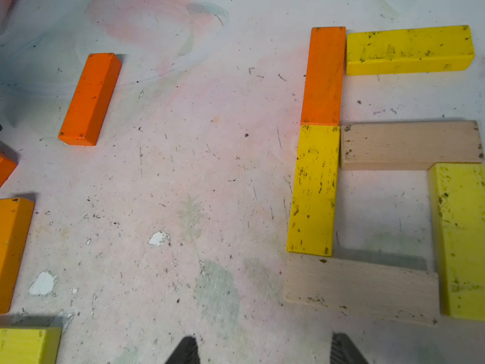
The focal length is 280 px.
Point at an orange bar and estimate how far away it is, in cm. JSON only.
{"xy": [82, 124], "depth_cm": 25.2}
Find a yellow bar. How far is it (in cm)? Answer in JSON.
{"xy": [473, 298], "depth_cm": 15.7}
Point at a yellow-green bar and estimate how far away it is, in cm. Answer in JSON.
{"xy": [429, 49], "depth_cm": 21.2}
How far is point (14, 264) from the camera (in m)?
0.227
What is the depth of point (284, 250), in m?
0.198
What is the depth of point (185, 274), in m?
0.205
